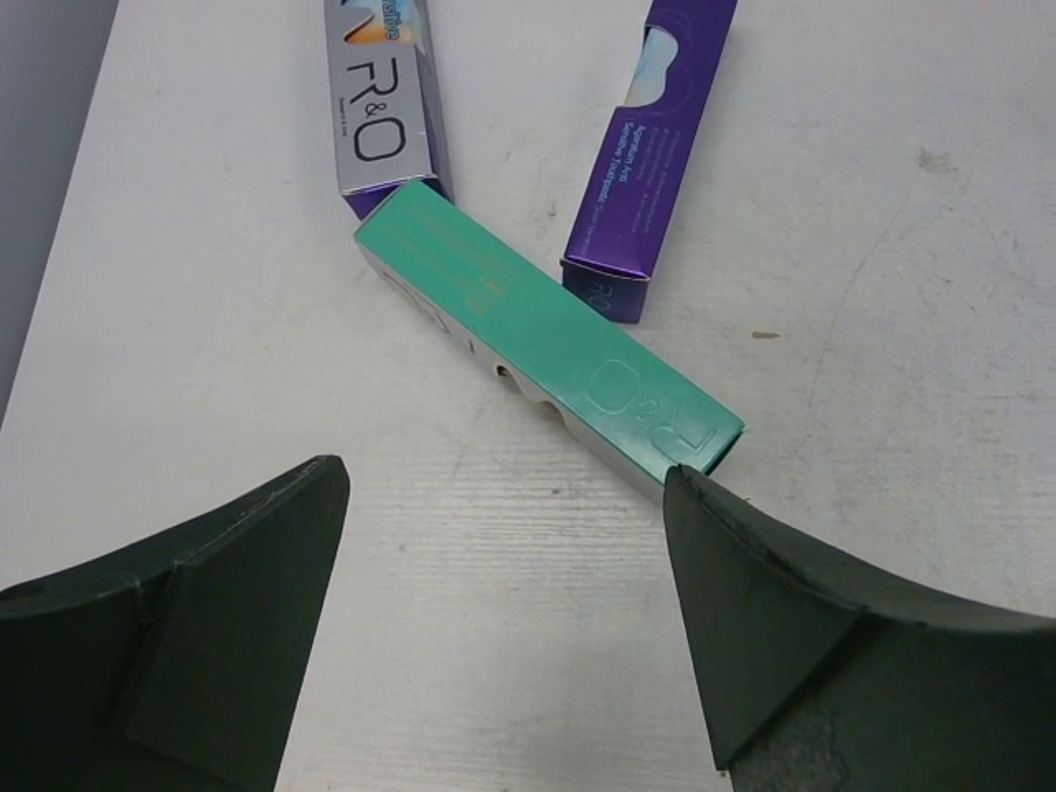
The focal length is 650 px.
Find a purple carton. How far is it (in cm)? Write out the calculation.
Pixel: (611, 256)
Opposite edges: (604, 138), (687, 164)
Apparent size = √((687 − 604)² + (164 − 138)²) = 87 px
Physical size ≈ 3.9 cm
Distance from the camera = focal length × physical size / apparent size = 650 × 3.9 / 87 = 29.1 cm
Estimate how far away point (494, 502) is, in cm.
29.6
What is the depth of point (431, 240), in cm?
28.5
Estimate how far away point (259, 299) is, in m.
0.342
